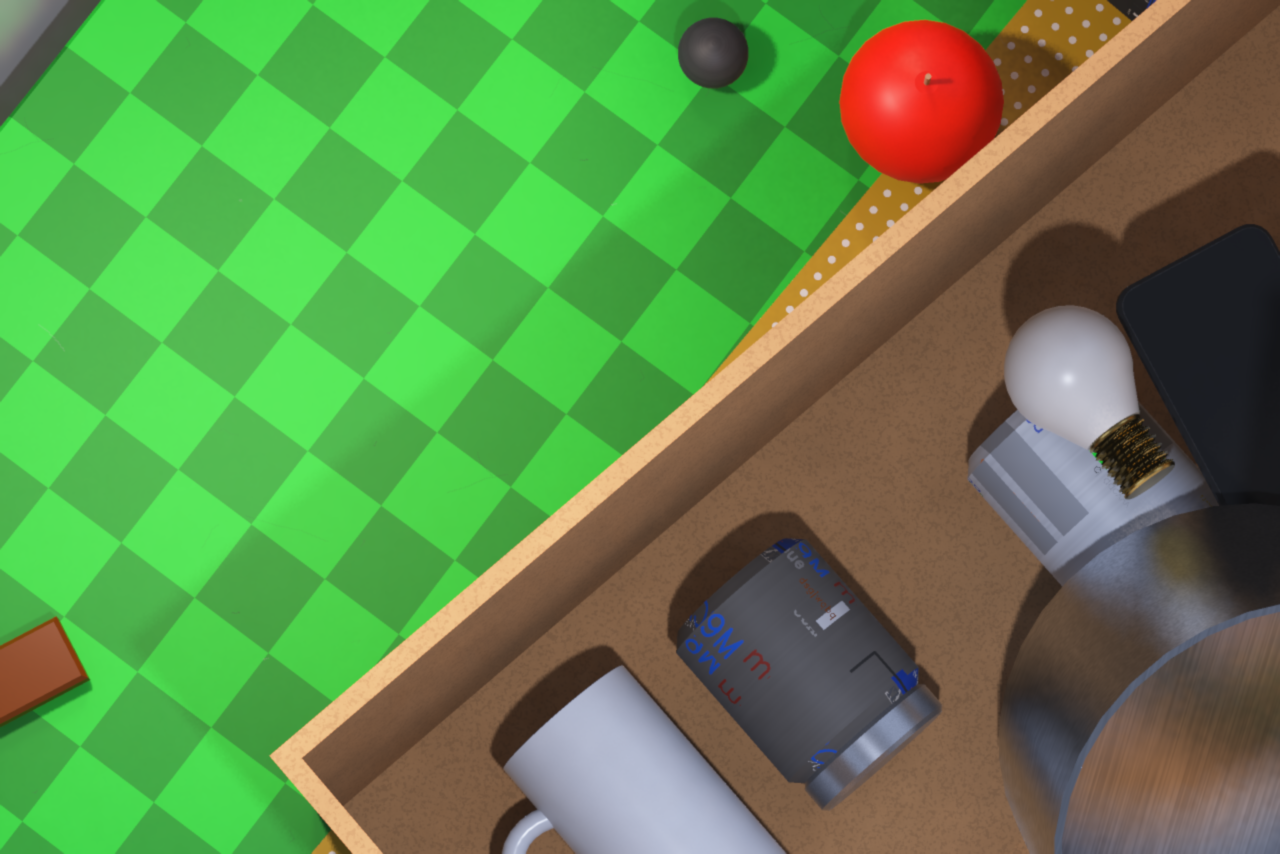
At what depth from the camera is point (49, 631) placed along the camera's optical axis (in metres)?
1.79

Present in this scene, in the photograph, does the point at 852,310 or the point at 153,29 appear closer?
the point at 852,310

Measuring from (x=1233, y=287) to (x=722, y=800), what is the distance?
299 mm

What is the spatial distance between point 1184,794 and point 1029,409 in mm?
177

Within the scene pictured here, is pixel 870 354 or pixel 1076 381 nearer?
pixel 1076 381

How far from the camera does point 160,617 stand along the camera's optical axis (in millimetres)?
1804

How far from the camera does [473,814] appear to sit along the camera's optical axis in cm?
178.6

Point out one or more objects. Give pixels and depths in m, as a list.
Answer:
- bulb (1085, 392): 1.693 m

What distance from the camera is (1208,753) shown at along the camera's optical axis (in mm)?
1738

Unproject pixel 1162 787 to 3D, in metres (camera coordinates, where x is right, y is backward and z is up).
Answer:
(0.217, -1.741, -0.149)

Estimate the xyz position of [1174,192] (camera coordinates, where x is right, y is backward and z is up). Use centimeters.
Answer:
(23.3, -183.4, 10.2)

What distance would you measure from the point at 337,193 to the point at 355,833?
37.0 cm

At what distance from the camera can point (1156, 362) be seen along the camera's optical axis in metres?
1.73

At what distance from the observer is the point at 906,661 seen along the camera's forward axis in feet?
5.72

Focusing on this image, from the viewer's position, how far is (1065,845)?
1743 mm

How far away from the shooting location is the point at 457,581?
1807 millimetres

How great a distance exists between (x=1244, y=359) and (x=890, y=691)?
0.20 m
